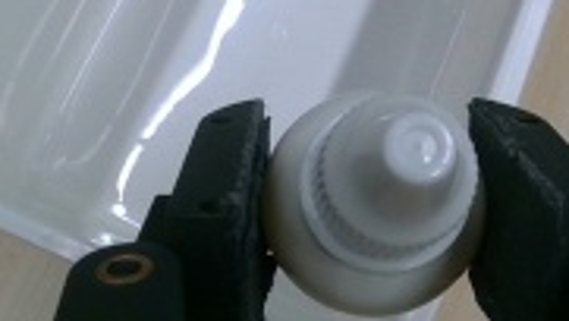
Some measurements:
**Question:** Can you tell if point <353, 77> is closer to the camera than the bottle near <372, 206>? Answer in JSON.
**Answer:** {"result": false}

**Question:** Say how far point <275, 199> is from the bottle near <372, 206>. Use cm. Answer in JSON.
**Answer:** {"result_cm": 1.6}

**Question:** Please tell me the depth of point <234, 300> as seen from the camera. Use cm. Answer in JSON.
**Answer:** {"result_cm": 7.8}

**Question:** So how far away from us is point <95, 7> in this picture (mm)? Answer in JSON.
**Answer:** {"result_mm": 312}

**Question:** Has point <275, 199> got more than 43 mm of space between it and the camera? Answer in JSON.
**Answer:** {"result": true}

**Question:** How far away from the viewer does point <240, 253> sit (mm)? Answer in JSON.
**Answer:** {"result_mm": 78}

